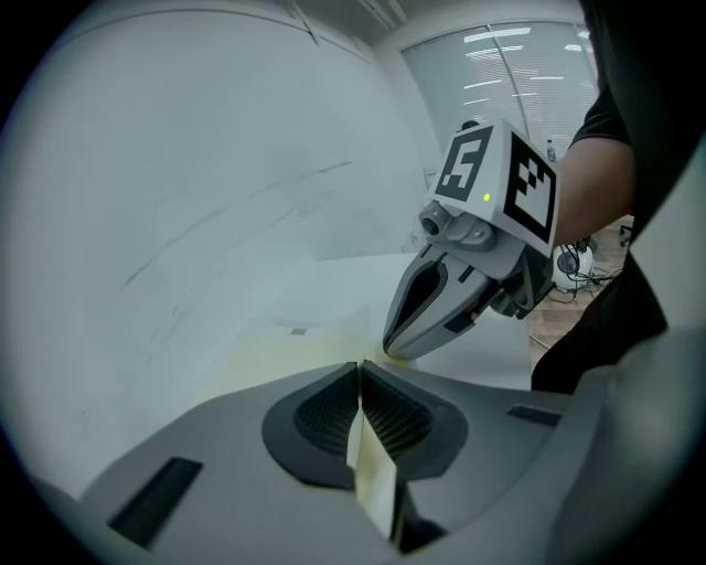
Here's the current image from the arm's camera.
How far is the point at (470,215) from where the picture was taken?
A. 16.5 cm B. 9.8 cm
B. 9.8 cm

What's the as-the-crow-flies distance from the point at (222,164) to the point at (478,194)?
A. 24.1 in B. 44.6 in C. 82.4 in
A. 24.1 in

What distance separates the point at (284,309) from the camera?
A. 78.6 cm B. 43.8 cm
B. 43.8 cm

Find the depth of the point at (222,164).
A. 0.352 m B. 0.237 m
A. 0.352 m

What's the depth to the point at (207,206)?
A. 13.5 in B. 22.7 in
A. 13.5 in

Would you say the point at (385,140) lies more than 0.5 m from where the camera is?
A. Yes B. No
A. Yes

